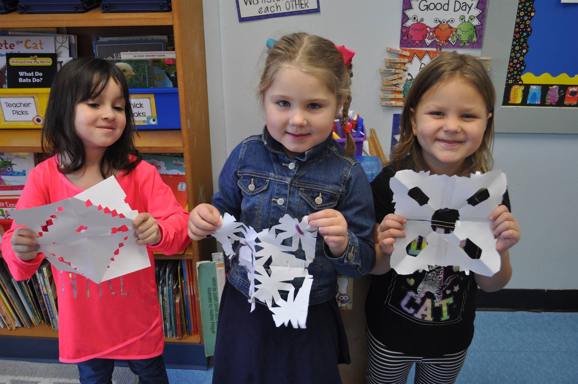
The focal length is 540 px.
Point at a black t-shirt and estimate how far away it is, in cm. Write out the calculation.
Pixel: (421, 297)
Edges: (383, 170), (438, 354)
Apparent size = √((438 − 383)² + (354 − 170)²) = 192 px
True size ≈ 37.4 cm
Distance = focal length × true size / apparent size = 540 × 37.4 / 192 = 105.2 cm
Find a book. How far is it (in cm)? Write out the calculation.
Pixel: (208, 303)
Edges: (207, 261), (210, 355)
Apparent size = √((210 − 207)² + (355 − 261)²) = 94 px
True size ≈ 24.5 cm
Distance = focal length × true size / apparent size = 540 × 24.5 / 94 = 140.7 cm
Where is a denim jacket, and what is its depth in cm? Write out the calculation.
Pixel: (297, 197)
Edges: (231, 152), (374, 260)
Apparent size = √((374 − 231)² + (260 − 152)²) = 179 px
True size ≈ 32.1 cm
Distance = focal length × true size / apparent size = 540 × 32.1 / 179 = 96.8 cm
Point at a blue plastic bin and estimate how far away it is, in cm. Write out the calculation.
Pixel: (155, 108)
Edges: (130, 99), (180, 117)
Apparent size = √((180 − 130)² + (117 − 99)²) = 53 px
True size ≈ 12.7 cm
Distance = focal length × true size / apparent size = 540 × 12.7 / 53 = 129.4 cm
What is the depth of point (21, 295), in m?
1.465
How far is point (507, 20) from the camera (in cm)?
138.4
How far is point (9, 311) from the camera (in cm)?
148.4
